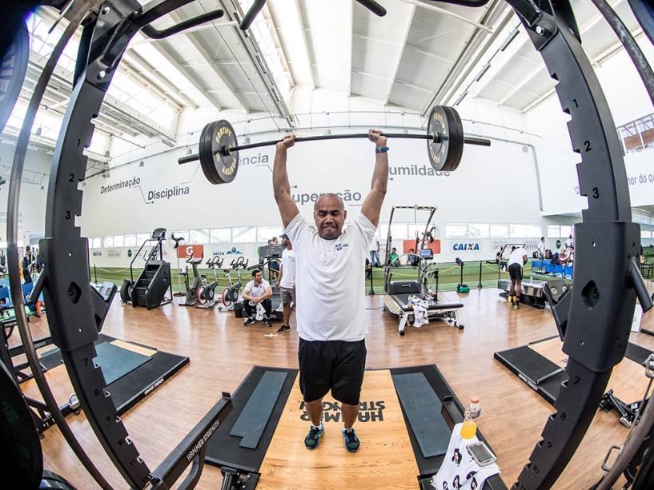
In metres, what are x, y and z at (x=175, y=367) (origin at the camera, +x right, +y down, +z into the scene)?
(-1.71, 1.40, 3.06)

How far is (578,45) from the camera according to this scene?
0.81 m

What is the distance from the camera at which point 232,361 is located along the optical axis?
3.26 meters

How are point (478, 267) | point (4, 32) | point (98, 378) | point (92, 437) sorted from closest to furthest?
point (4, 32) → point (98, 378) → point (92, 437) → point (478, 267)

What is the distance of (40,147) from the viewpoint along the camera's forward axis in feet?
42.7

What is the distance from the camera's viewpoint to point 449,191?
10716 mm

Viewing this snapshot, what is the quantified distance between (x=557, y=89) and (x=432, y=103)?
9.81m

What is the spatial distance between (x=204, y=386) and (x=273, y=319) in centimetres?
208

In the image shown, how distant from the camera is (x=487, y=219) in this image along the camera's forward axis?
1098cm

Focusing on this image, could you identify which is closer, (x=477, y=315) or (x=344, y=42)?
(x=477, y=315)

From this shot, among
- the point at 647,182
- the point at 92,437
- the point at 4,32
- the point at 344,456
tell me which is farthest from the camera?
the point at 647,182

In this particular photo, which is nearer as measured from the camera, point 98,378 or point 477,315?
point 98,378

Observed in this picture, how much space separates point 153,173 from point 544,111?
1826 cm

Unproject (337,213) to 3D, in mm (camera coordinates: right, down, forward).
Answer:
(76, -202, 1673)

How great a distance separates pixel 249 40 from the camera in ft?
20.0

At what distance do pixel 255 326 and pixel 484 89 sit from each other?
11.8 metres

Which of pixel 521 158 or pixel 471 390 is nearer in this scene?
pixel 471 390

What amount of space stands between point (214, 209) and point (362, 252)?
11250 mm

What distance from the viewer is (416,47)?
23.6 ft

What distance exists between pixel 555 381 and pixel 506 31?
905 centimetres

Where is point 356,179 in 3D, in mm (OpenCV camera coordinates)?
(1262, -2682, 10505)

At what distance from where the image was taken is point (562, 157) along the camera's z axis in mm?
10291

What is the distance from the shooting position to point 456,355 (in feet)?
10.2
